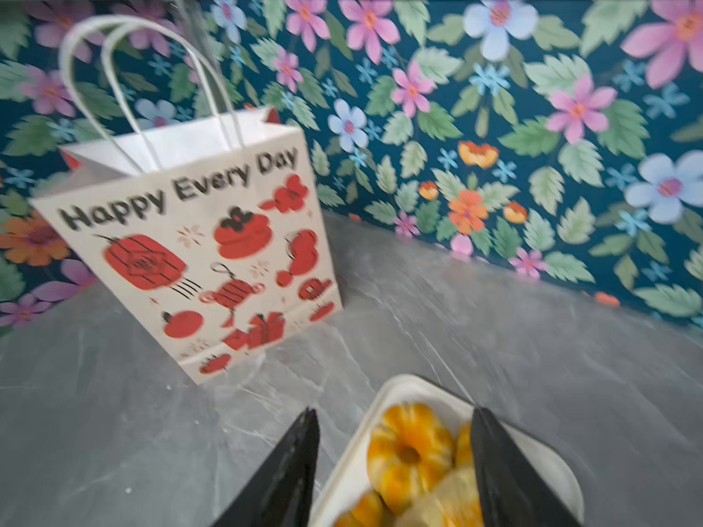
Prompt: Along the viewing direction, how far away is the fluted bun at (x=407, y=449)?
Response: 29.7 cm

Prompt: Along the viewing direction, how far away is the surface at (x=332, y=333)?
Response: 45.0 cm

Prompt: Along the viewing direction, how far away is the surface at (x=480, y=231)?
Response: 51.2 cm

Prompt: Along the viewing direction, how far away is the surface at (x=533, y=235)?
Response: 45.8 cm

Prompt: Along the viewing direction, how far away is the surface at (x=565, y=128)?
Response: 35.8 cm

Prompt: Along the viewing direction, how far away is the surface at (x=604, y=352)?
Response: 36.3 cm

